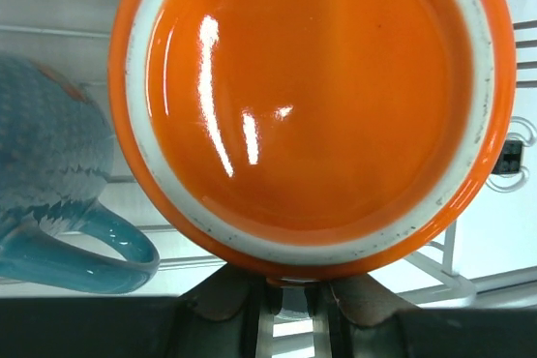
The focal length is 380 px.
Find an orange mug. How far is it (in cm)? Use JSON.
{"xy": [312, 104], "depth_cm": 8.0}
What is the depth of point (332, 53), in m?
0.08
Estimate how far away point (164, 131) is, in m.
0.08
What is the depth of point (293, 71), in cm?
7.8
